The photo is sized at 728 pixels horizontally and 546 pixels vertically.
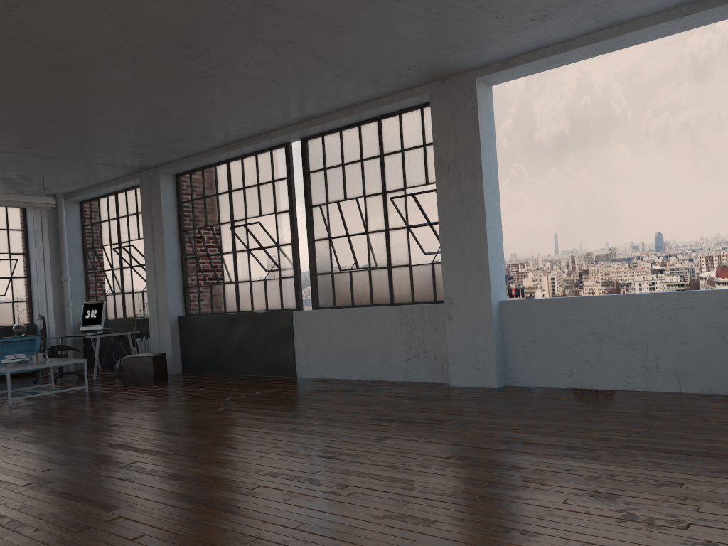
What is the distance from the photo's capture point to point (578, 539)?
2.59m

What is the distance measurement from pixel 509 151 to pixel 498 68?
30.5 metres

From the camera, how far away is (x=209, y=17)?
484 centimetres

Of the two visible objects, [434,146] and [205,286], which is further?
[205,286]

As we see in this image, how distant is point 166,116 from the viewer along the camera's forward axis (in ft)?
23.9

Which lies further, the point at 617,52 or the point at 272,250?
the point at 617,52

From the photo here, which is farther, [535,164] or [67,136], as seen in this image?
[535,164]

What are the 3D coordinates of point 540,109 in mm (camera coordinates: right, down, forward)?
(9527, -9784, 33984)

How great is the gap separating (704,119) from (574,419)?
1013 inches

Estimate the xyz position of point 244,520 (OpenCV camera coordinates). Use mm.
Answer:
(-583, 1127, 3085)

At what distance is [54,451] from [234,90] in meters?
3.87

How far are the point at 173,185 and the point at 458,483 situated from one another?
8016mm

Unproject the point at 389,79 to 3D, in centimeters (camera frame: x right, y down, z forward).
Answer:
(27, -219, 657)

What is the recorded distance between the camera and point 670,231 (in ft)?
92.2

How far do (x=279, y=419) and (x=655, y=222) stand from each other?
89.7ft

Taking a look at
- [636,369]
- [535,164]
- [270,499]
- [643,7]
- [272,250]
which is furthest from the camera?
[535,164]

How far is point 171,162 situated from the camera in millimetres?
9645

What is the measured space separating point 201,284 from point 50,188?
3331 millimetres

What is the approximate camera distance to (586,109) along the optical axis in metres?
31.5

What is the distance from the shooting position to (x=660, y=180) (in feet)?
93.0

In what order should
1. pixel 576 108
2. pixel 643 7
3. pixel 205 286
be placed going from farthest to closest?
pixel 576 108, pixel 205 286, pixel 643 7

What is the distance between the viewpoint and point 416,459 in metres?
3.97

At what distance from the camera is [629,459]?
3655 mm
